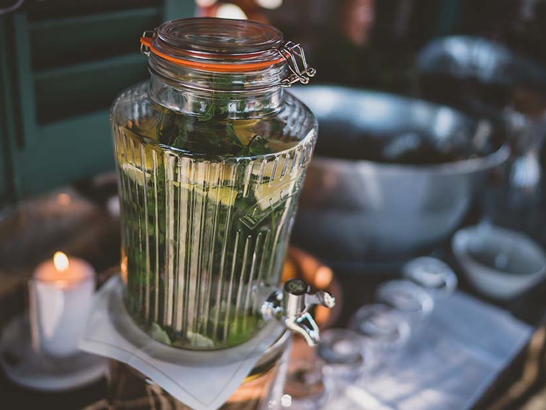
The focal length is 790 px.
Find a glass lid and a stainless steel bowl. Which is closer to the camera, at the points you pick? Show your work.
Glass lid: at (219, 35), depth: about 68.9 cm
Stainless steel bowl: at (390, 186), depth: about 104.5 cm
Compare the depths: 68.9 < 104.5
Answer: glass lid
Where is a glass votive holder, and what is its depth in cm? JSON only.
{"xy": [43, 291], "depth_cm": 84.1}
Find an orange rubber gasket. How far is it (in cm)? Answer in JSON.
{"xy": [211, 65], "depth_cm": 64.4}
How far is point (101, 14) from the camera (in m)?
1.05
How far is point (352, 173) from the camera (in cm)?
103.8
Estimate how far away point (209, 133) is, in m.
0.67
